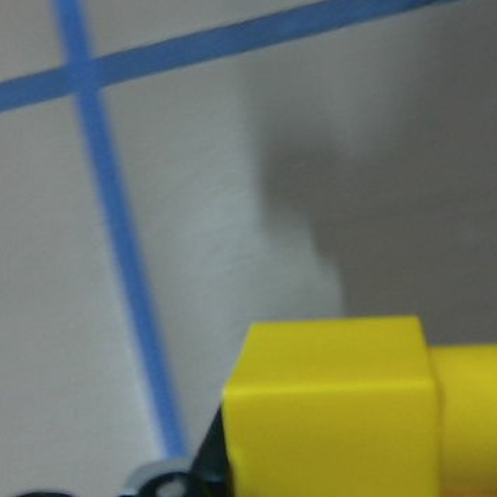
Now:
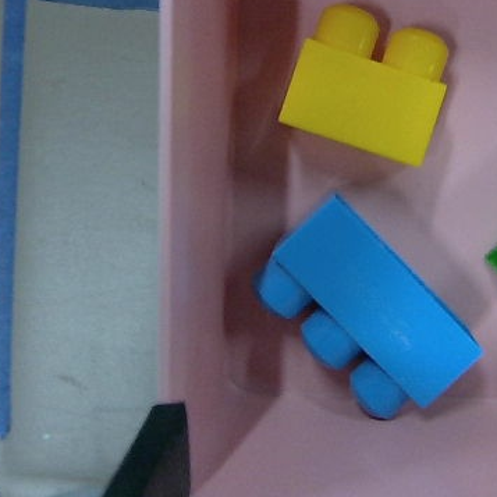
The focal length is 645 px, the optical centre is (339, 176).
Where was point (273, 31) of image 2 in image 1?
out of view
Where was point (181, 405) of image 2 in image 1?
on the gripper
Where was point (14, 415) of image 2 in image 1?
out of view
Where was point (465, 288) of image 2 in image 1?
out of view
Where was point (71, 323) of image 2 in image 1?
out of view
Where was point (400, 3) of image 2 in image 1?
out of view
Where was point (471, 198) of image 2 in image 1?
out of view
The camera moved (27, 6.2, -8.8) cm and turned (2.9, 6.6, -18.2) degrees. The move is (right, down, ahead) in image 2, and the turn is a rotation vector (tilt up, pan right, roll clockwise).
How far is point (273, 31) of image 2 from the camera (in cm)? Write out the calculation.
In image 1: out of view, so can't triangulate
Estimated depth ≈ 31.5 cm
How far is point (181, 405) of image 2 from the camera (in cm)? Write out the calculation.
In image 1: it moves with the camera, so can't triangulate
Estimated depth ≈ 14.1 cm
